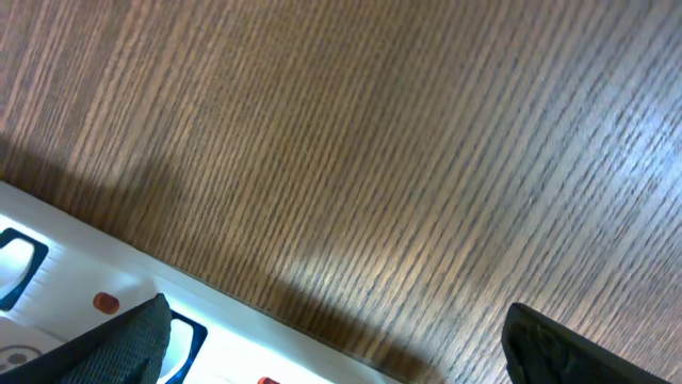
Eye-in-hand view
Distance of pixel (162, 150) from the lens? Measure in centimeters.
11.7 centimeters.

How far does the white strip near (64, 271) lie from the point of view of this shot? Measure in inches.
4.0 inches.

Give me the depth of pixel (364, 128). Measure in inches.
4.3 inches.

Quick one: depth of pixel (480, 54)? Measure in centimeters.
10.5 centimeters.

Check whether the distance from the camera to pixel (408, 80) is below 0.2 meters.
Yep.

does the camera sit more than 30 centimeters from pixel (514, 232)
Nope.

